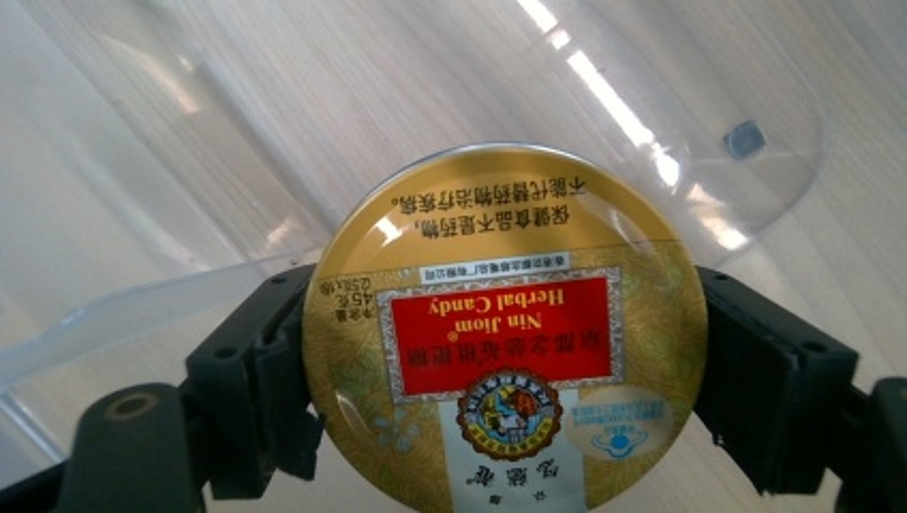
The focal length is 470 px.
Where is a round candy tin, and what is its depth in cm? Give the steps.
Pixel: (505, 325)
Opposite edges: (304, 328), (704, 328)
Apparent size = 704 - 304 = 400 px
Actual size ≈ 6.4 cm
Distance from the camera = focal length × actual size / apparent size = 470 × 6.4 / 400 = 7.5 cm
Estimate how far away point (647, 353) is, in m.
0.074
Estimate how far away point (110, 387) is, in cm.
15.6
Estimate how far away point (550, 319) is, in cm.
7.2
